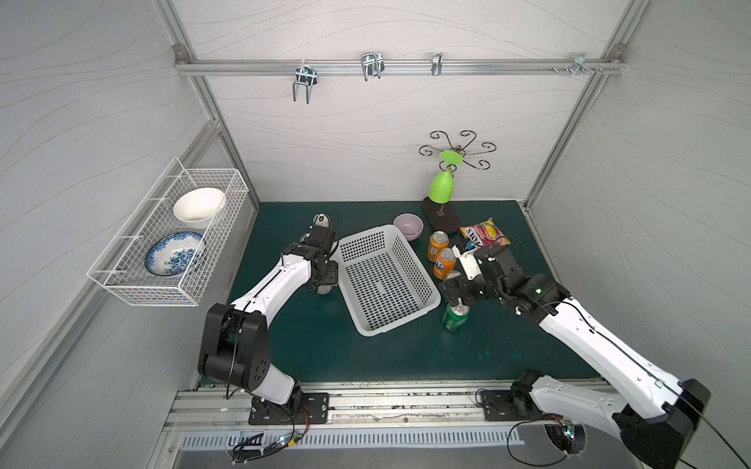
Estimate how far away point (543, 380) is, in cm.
65.5
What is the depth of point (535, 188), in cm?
120.8
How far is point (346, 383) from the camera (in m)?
0.82
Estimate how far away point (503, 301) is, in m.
0.54
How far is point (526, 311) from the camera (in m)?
0.50
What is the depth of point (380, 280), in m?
1.00
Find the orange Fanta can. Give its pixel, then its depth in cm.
(437, 240), 99.3 cm
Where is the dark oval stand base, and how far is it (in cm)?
(440, 217), 118.6 cm
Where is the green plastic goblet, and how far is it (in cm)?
(439, 191), 100.6 cm
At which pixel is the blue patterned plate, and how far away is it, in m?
(171, 255), 0.663 m
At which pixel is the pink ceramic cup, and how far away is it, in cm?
(412, 226), 113.0 cm
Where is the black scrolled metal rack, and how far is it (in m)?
(455, 155), 0.951 m
